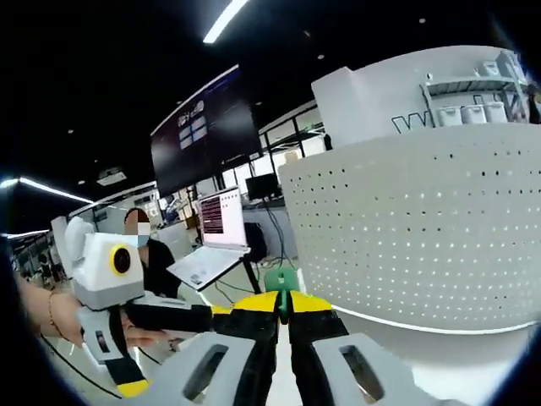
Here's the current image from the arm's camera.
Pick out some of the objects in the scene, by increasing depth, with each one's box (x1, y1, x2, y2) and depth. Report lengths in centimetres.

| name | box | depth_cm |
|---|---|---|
| large black display screen | [151, 67, 261, 196] | 53.0 |
| white laptop | [167, 187, 249, 291] | 73.1 |
| black computer monitor | [246, 173, 280, 200] | 298.7 |

